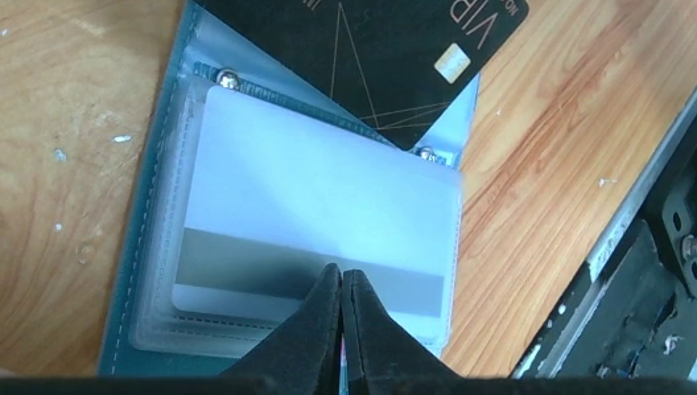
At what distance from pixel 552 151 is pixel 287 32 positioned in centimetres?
14.5

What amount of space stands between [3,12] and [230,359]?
0.306 feet

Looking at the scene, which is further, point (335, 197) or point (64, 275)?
point (335, 197)

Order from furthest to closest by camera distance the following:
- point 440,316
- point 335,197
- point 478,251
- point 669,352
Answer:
point 669,352 > point 478,251 > point 440,316 > point 335,197

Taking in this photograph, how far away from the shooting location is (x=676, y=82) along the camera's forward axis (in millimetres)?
298

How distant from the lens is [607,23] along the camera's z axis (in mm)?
259

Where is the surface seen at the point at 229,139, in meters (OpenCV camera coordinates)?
(-0.028, -0.014, 0.135)

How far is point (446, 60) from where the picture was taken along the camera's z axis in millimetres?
157

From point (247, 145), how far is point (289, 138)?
0.012 meters

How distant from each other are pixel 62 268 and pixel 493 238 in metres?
0.149

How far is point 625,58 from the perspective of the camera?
0.268m

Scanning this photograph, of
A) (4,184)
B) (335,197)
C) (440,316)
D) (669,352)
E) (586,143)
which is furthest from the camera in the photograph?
(669,352)

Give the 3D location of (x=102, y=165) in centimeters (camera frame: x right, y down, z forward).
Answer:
(-5.8, -0.7, 13.4)

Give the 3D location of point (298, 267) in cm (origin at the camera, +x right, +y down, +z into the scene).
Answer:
(-1.2, 1.8, 14.3)

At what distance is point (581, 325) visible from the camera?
10.07 inches

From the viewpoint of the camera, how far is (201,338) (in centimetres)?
13.2

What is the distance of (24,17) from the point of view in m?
0.124

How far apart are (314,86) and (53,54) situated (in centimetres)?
6.0

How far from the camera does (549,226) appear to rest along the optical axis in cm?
23.8

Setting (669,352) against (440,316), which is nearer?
(440,316)

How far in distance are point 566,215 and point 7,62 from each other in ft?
0.690

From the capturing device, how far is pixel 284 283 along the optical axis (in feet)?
0.462

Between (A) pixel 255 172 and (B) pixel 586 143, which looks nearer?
(A) pixel 255 172
